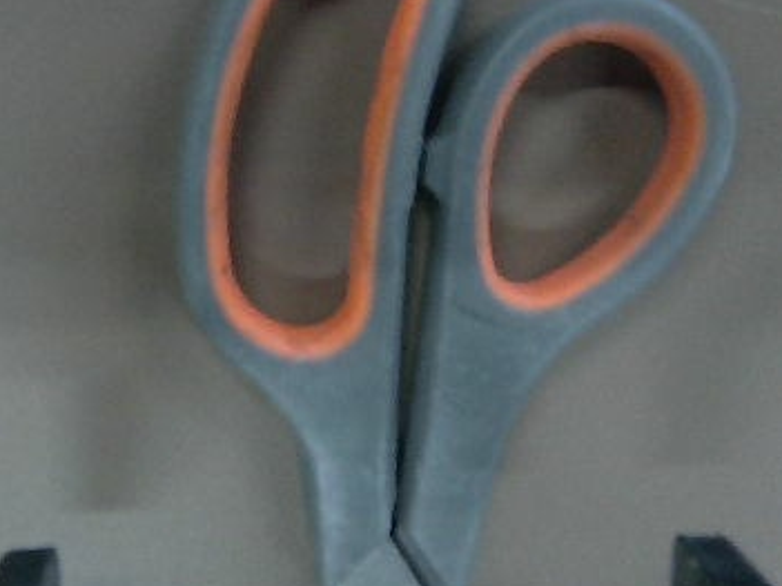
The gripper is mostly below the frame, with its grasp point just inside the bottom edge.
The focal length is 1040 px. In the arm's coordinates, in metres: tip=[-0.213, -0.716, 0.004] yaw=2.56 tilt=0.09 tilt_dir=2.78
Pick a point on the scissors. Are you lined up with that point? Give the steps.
Scissors: pixel (388, 324)
Where the gripper would land: (359, 565)
Gap right in the image ≈ 0.003 m
Gap up in the image ≈ 0.040 m
Image right, in the arm's axes = (cos(yaw), sin(yaw)) = (cos(2.56), sin(2.56)) = (-0.836, 0.549)
Image up, in the arm's axes = (-sin(yaw), cos(yaw)) = (-0.549, -0.836)
Move = gap right × image right + gap up × image up = 0.003 × (-0.836, 0.549) + 0.040 × (-0.549, -0.836) = (-0.024, -0.032) m
Goal = tip + move = (-0.213, -0.716) + (-0.024, -0.032) = (-0.237, -0.748) m
Length of the move = √((-0.024)² + (-0.032)²) = 0.040 m
Lined up (within 0.02 m)? 0.040 ≥ 0.02, so no
